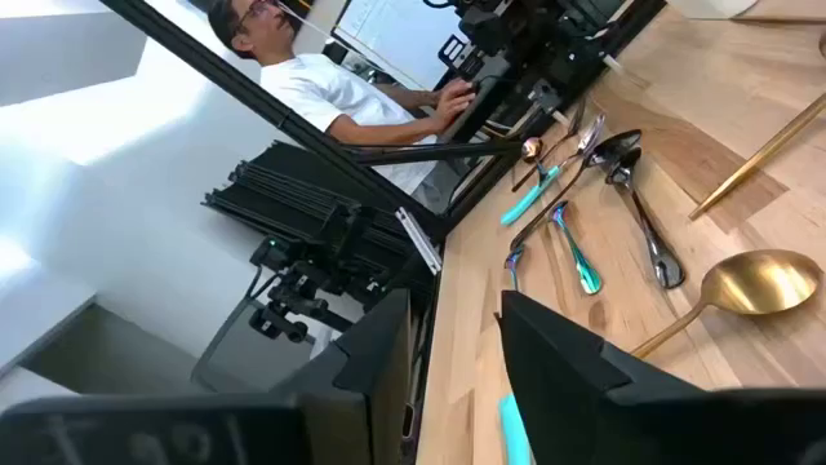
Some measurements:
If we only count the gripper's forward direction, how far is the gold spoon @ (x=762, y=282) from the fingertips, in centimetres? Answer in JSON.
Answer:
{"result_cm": 11.6}
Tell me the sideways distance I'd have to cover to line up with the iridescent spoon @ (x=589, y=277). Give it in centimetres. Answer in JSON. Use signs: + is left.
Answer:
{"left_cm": -14.0}
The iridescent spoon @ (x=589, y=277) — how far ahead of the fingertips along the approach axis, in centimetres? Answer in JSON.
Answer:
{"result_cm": 24.2}
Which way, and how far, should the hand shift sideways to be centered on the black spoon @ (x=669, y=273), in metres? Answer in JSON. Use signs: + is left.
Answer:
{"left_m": -0.169}
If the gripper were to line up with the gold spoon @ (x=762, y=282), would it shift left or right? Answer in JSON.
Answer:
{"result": "right"}
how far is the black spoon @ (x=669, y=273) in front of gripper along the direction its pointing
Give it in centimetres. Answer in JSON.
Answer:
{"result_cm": 17.7}
